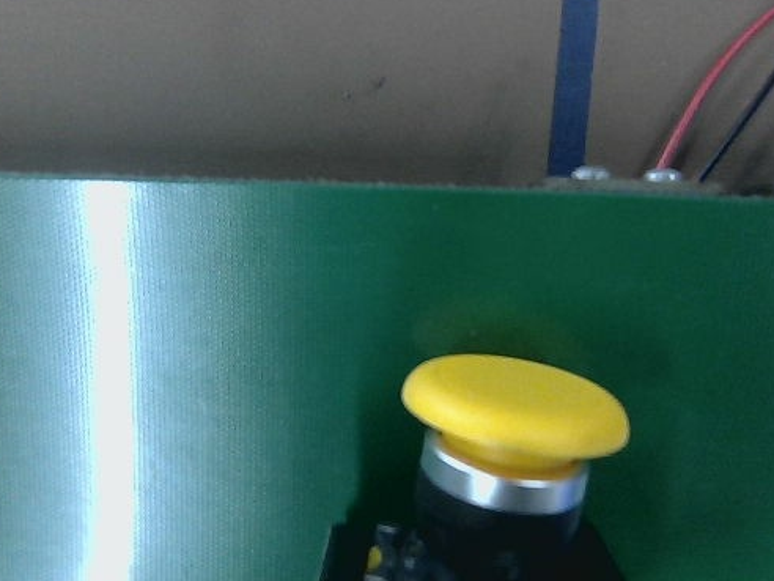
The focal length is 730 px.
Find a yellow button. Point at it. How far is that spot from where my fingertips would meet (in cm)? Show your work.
Where the fingertips would meet: pixel (461, 567), depth ≈ 16.0 cm
Yellow button: pixel (518, 414), depth ≈ 12.2 cm
Ahead = object depth - fingertip depth = 12.2 - 16.0 = -3.8 cm
Right of the fingertips ≈ 0.7 cm
Down from the fingertips ≈ -3.9 cm
Total distance = √(ahead² + right² + down²) = √((-3.8)² + 0.7² + (-3.9)²) = 5.5 cm
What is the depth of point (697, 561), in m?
0.153
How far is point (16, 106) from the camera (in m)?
0.217
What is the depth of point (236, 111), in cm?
21.4
